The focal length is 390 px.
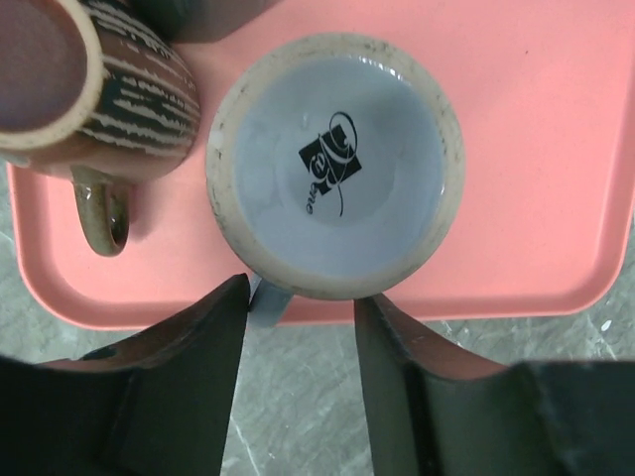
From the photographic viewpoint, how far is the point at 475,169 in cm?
20.4

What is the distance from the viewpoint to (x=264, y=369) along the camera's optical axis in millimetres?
209

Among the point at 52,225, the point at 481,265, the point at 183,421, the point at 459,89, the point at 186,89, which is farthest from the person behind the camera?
the point at 481,265

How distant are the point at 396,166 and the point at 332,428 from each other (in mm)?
178

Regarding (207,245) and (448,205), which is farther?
(207,245)

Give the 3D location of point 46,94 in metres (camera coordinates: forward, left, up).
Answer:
(0.090, 0.063, 0.034)

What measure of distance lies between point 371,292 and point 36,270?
154 millimetres

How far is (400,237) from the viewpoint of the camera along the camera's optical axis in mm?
101

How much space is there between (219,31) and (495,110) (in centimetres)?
14.0

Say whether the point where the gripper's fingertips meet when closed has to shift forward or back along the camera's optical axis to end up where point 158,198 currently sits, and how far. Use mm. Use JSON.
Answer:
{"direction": "forward", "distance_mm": 31}

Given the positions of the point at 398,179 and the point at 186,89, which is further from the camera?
the point at 186,89

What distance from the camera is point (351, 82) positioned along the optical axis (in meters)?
0.095

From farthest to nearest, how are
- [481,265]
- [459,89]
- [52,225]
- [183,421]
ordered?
[481,265] → [459,89] → [52,225] → [183,421]

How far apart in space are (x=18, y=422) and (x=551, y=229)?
24.4 cm

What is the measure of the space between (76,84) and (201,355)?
70 millimetres

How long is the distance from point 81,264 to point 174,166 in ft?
0.212

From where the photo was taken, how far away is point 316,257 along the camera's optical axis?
10.0 cm

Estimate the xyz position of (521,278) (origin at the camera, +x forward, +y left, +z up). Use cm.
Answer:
(22.2, -11.8, -2.2)

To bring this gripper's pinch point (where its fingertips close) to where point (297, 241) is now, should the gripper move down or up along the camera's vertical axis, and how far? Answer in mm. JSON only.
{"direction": "up", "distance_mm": 17}

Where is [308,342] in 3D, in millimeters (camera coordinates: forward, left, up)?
(210, 4, -55)

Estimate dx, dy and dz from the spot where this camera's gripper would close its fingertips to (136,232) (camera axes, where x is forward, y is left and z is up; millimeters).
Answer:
(32, 78, 21)

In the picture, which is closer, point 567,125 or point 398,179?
point 398,179

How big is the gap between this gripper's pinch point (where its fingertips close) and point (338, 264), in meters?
0.051

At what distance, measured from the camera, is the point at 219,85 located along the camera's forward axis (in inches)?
6.89

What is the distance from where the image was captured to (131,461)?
0.065m

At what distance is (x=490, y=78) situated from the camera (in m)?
0.196

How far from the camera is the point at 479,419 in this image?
44 millimetres
